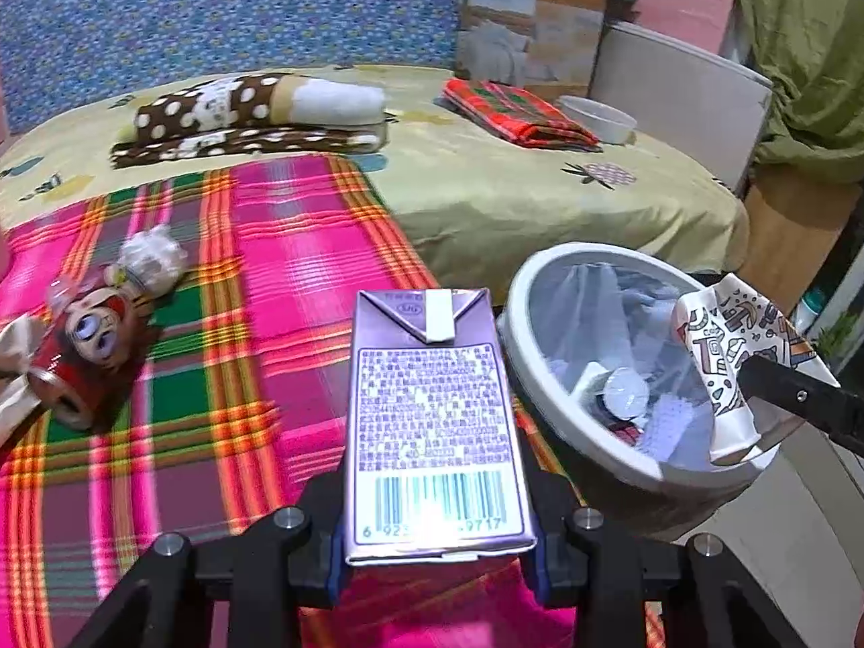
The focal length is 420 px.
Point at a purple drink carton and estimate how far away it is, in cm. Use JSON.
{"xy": [436, 486], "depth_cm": 7.6}
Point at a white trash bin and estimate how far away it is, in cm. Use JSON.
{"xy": [663, 498], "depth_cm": 19.8}
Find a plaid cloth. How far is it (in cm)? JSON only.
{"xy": [507, 111], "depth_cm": 82.3}
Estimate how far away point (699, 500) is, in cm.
19.4
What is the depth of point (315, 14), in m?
0.98
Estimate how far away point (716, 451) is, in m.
0.14
